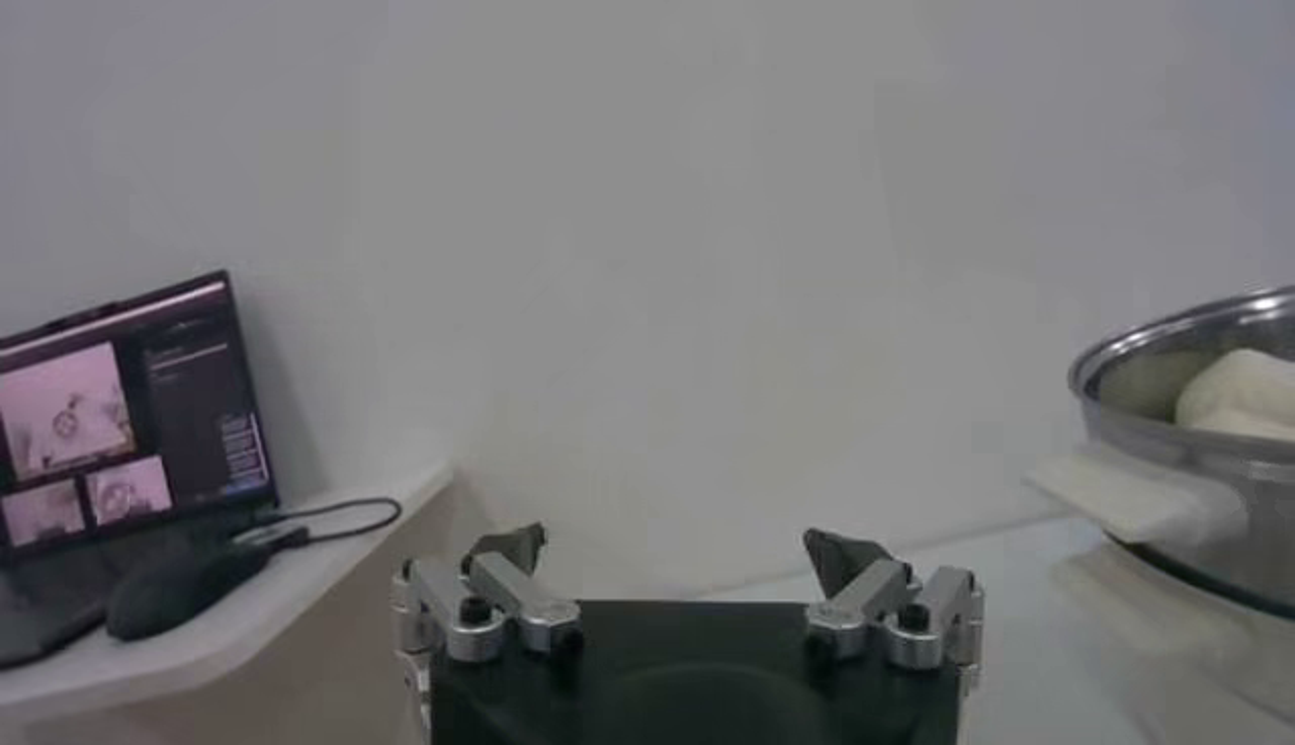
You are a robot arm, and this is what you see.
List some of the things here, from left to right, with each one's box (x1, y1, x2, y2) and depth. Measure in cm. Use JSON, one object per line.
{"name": "black laptop", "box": [0, 273, 277, 666], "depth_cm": 69.2}
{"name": "black computer mouse", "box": [105, 543, 277, 642], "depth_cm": 43.0}
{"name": "metal steamer pot", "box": [1068, 287, 1295, 619], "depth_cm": 38.9}

